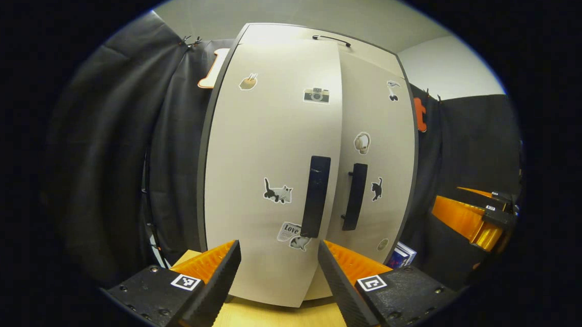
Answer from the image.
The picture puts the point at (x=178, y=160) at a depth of 61.4 cm.
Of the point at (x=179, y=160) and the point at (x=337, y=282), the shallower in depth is the point at (x=337, y=282).
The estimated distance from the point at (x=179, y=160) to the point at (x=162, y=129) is 19.6 cm.
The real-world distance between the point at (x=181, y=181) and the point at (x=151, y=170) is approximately 17.0 cm.
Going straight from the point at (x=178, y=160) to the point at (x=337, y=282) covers 77.3 cm.
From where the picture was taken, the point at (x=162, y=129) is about 57.3 cm away.
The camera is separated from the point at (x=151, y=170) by 54.4 cm.
